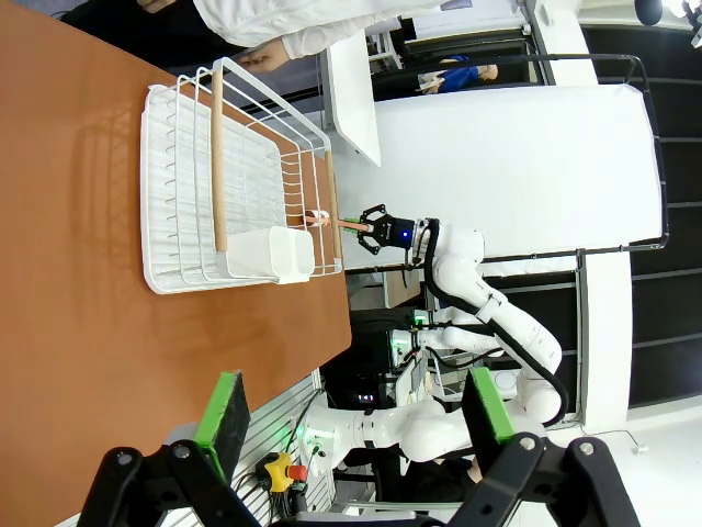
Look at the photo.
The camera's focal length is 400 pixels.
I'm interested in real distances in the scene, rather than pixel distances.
What is the distance between pixel (269, 306) and pixel (497, 98), measured point to point? No need to be exact.
=> around 179 cm
Is pixel (286, 440) less than 50 cm out from the lens? True or false?
=> false
Looking at this photo, what's the depth of pixel (100, 233)? No need to be exact.
=> around 41 cm
Work out how far pixel (223, 298) is from the camera's viewpoint. No need to be exact.
=> around 65 cm
